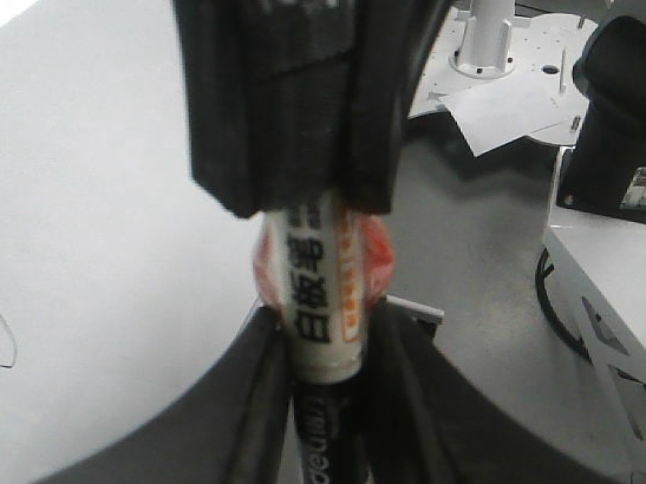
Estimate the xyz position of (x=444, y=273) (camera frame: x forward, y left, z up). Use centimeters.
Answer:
(141.9, -29.8, -7.6)

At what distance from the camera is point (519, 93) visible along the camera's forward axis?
5.459 feet

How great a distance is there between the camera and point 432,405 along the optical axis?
0.264 feet

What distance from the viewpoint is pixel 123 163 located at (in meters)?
0.46

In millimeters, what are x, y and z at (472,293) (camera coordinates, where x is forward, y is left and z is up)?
(1382, -357, -122)

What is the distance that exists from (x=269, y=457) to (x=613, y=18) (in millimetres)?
461

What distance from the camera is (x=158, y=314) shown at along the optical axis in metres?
0.47

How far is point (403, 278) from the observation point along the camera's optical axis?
1.42m

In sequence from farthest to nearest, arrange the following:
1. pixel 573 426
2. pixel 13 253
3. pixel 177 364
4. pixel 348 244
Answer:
pixel 573 426
pixel 177 364
pixel 13 253
pixel 348 244

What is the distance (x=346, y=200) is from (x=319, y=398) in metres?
0.04

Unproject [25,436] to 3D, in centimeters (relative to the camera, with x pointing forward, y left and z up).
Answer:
(38.6, 19.1, -12.5)

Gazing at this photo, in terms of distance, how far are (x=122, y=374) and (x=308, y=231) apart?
0.39m

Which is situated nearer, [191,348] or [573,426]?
[191,348]

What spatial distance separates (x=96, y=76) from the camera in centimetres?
44.8

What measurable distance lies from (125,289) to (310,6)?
16.12 inches

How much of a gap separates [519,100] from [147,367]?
1.46 m

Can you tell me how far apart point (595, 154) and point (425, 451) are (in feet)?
1.58

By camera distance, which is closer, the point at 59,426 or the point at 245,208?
the point at 245,208

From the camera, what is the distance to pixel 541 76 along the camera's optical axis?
171.5cm

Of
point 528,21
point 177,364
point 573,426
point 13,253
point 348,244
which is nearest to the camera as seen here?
point 348,244

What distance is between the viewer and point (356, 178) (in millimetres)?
86

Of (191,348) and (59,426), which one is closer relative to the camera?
(59,426)

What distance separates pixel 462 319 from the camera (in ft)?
4.38
